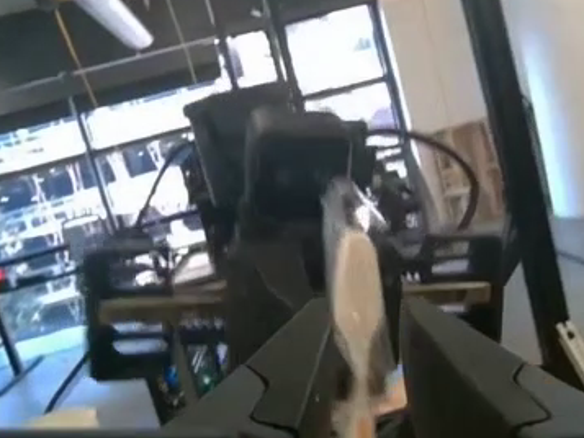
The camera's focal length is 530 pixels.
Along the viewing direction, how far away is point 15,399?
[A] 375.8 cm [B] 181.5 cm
A
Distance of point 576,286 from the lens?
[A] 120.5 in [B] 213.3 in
A
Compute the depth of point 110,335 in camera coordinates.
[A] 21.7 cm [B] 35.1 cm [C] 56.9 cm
A
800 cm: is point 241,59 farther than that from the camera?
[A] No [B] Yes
A
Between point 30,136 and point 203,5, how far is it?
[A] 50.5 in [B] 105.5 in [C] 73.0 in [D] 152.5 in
C
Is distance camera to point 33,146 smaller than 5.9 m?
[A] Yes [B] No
A
